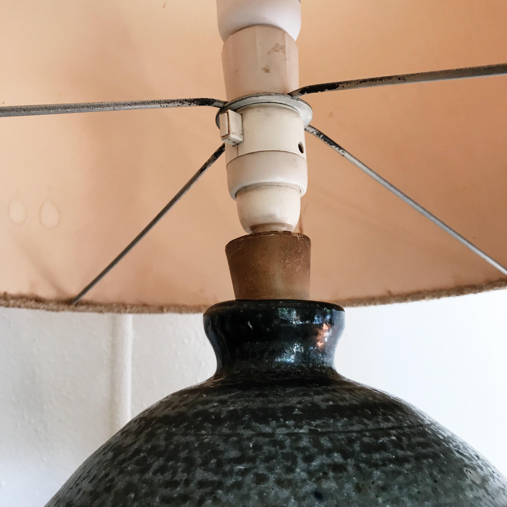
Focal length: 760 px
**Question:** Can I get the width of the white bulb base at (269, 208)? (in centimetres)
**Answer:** About 2.8 centimetres.

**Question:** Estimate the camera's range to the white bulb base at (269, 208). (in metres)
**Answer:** 0.344 metres.

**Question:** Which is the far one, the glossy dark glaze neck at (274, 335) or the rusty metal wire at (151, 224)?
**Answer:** The rusty metal wire is the more distant one.

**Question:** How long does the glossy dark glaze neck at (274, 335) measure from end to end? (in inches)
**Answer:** Roughly 2.2 inches.

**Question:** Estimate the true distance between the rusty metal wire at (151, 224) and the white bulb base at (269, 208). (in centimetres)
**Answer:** I'd say 15.0 centimetres.

